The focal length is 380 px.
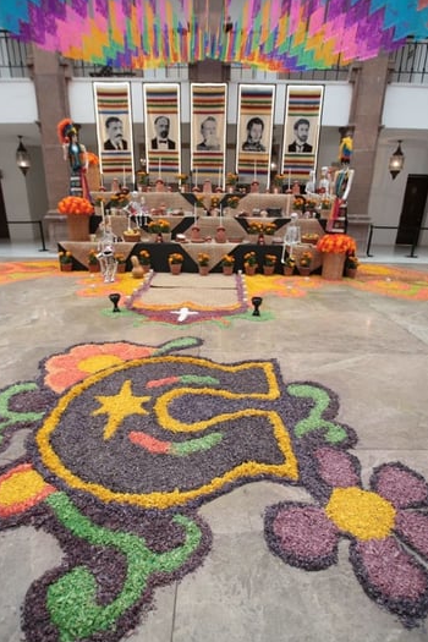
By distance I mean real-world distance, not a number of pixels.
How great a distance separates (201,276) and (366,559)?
5367 millimetres

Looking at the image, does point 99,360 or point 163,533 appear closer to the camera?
point 163,533

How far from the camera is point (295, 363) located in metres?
3.28

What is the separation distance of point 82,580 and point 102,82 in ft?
35.2

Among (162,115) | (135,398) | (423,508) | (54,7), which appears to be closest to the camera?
(423,508)

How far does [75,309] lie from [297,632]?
412 centimetres

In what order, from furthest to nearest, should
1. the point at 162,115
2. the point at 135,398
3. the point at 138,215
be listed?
1. the point at 162,115
2. the point at 138,215
3. the point at 135,398

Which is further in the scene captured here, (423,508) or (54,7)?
(54,7)

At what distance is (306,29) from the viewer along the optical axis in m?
6.69

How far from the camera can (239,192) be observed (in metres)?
8.80

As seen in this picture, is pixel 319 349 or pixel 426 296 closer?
pixel 319 349

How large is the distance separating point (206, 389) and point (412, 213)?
43.5ft

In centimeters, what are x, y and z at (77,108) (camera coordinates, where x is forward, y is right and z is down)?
(953, -345, -538)

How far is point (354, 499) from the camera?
5.90ft

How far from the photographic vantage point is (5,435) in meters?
2.22

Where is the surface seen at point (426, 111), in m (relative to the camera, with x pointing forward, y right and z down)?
(9.44, 5.25, -5.17)

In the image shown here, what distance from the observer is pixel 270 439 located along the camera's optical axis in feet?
7.32

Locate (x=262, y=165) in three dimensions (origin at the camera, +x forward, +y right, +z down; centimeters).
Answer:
(979, 125, -402)

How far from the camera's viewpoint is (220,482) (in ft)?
6.15

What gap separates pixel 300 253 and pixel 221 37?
5.06 m

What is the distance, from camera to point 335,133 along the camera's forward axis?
10.6 meters

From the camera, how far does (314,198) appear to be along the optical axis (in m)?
8.67

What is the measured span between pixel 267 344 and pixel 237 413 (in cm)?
132
